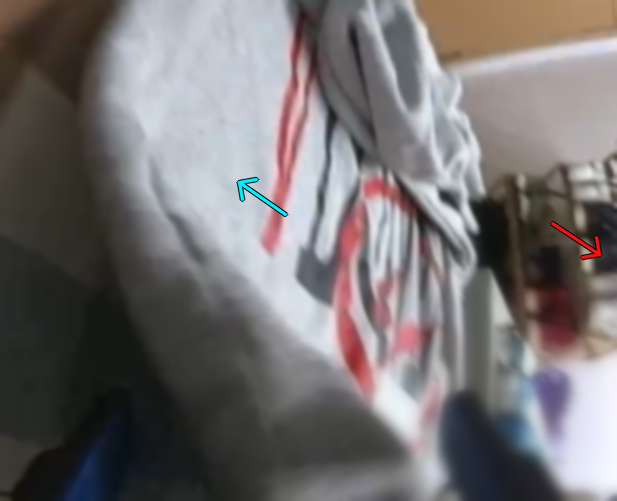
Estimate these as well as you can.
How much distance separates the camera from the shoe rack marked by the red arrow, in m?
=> approximately 1.53m
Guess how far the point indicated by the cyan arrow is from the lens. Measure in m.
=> approximately 0.29m
